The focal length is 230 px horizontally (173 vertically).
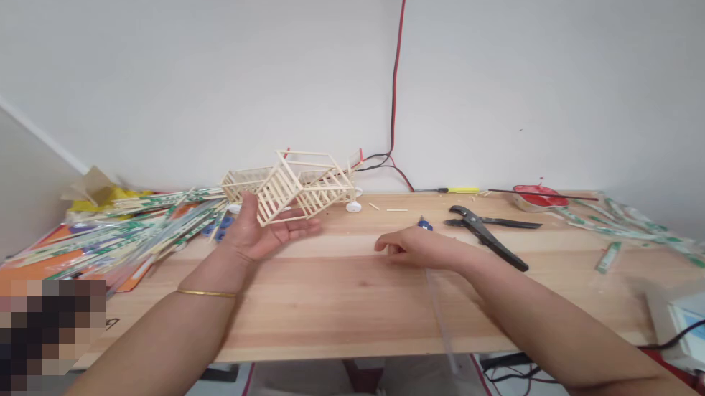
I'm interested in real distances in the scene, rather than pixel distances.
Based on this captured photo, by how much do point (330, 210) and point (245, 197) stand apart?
0.723ft

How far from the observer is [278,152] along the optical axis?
256 millimetres

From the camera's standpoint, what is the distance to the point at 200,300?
0.839ft

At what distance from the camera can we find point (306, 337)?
0.278 metres

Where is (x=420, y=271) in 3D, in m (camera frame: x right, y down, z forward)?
(0.106, 0.152, 0.350)

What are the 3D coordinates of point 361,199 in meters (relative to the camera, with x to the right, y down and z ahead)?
(0.019, 0.005, 0.525)

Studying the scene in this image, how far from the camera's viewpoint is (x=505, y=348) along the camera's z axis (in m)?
0.272

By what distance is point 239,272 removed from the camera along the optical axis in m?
0.299

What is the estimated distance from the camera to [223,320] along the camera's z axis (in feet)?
0.860

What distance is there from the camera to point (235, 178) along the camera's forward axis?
0.480m

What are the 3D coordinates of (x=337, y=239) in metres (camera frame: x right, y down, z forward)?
(-0.028, 0.100, 0.409)

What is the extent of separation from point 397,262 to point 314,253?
0.139m

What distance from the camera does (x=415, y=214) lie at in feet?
1.583

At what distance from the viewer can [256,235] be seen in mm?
316

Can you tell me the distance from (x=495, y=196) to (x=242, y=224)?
55.6 cm
